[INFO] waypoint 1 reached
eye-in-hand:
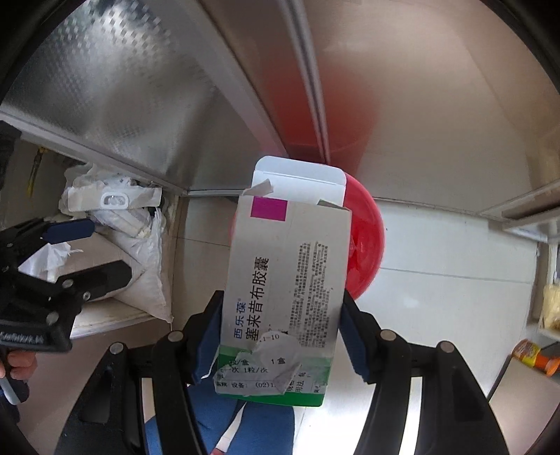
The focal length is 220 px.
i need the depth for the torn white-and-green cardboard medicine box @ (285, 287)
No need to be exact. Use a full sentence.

The camera's distance to the torn white-and-green cardboard medicine box @ (285, 287) comes out to 9 centimetres.

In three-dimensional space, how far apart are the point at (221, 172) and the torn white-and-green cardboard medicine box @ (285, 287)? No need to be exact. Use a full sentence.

The distance of the point at (221, 172) from the torn white-and-green cardboard medicine box @ (285, 287) is about 37 centimetres.

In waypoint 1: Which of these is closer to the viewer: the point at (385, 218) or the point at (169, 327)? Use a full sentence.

Depth-wise, of the point at (385, 218) and the point at (169, 327), the nearer is the point at (385, 218).

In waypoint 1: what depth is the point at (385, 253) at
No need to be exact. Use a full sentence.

Measured from the camera, the point at (385, 253) is 45 centimetres away.

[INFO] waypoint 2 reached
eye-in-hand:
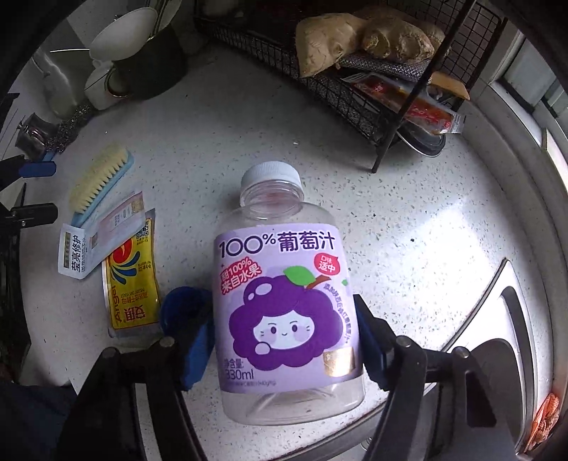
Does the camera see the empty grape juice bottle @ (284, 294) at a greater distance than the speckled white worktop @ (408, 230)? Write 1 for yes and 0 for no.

0

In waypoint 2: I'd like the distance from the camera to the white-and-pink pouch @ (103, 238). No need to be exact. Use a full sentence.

Relative to the camera, the white-and-pink pouch @ (103, 238) sits at a depth of 15 centimetres.

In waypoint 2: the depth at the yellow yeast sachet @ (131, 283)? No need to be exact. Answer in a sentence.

The camera's distance to the yellow yeast sachet @ (131, 283) comes out to 14 centimetres.

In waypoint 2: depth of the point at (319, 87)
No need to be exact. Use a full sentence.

The estimated depth of the point at (319, 87) from the camera is 14 centimetres.

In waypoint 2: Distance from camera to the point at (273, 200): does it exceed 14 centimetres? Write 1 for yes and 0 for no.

0

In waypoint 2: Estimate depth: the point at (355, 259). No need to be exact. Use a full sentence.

The point at (355, 259) appears at a camera distance of 14 centimetres.

